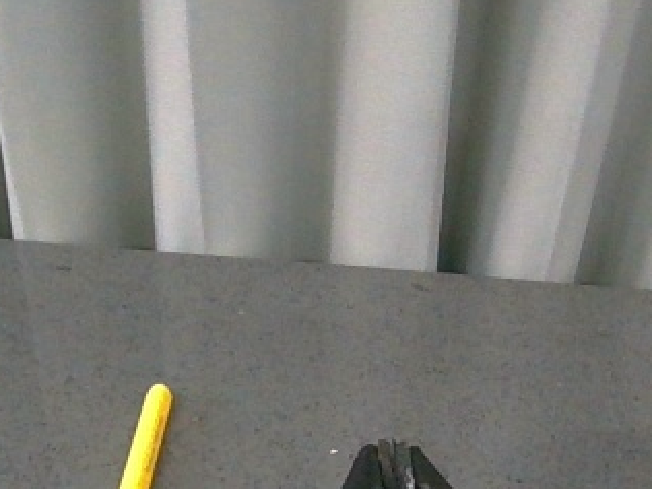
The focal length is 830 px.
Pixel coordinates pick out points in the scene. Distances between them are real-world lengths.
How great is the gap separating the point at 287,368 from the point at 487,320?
0.164 meters

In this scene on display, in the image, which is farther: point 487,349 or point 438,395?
point 487,349

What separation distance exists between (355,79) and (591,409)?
0.928 ft

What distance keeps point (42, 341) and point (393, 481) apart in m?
0.513

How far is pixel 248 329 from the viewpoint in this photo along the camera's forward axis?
0.586 m

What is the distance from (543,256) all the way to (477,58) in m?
0.165

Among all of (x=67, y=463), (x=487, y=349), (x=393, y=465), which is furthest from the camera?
(x=487, y=349)

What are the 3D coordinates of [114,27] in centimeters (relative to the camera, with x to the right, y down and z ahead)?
(-15.9, -16.2, 62.7)

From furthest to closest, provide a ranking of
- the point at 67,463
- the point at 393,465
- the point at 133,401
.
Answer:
the point at 133,401
the point at 67,463
the point at 393,465

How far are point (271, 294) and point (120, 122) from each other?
18.7 cm

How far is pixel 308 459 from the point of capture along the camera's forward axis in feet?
1.530

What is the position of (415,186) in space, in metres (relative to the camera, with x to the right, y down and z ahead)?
(0.068, -0.043, 0.636)

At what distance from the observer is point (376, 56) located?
23.32 inches

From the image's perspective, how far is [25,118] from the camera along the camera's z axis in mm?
621

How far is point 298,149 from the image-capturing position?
658mm

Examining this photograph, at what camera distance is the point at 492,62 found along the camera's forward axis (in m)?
0.631

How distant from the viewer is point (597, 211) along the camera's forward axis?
681mm

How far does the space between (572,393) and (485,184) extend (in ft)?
0.651

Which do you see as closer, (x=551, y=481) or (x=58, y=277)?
(x=551, y=481)

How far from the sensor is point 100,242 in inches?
27.93

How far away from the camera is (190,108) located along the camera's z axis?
2.006 feet

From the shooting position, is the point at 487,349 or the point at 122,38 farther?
the point at 122,38

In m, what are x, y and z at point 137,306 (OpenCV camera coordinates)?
(-0.140, 0.046, 0.604)
